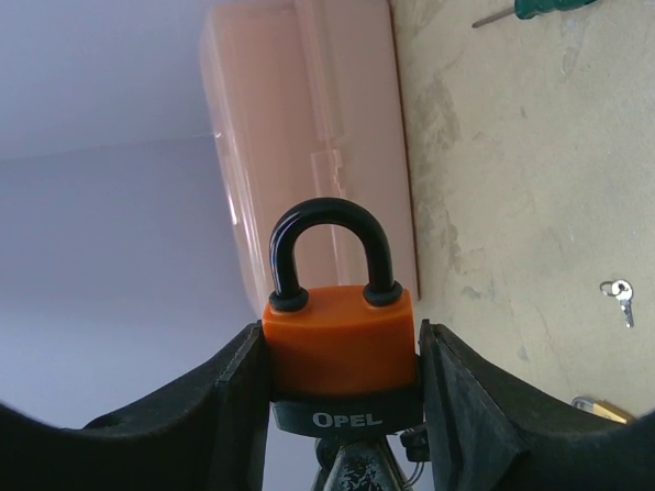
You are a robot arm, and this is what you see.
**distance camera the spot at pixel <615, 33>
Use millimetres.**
About 294 mm.

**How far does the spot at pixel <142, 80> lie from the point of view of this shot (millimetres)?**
About 725 mm.

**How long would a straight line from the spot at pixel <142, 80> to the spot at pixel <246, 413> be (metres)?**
About 0.73 m.

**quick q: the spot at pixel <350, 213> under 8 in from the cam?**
Yep.

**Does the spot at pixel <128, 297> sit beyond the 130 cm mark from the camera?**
Nope.

